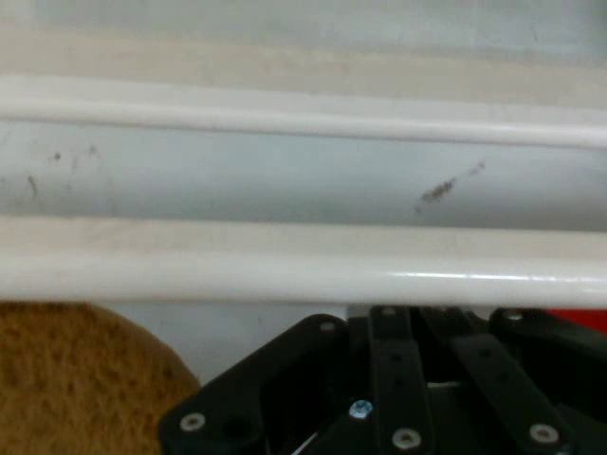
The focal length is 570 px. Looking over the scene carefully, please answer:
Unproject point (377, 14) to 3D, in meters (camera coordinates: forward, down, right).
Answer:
(0.262, -0.097, 0.034)

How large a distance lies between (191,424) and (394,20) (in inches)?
8.42

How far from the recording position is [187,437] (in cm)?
10.2

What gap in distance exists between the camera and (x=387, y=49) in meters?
0.26

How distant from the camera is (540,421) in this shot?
0.314 feet

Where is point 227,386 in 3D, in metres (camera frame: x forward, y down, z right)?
(0.118, 0.033, -0.016)

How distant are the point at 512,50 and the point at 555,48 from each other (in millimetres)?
21

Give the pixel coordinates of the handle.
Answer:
(303, 275)

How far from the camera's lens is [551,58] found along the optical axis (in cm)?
27.5

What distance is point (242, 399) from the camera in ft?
0.37

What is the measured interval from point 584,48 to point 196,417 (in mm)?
258

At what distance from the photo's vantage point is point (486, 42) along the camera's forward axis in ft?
0.89

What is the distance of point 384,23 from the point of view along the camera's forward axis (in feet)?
0.86

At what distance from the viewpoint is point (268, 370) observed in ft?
0.40
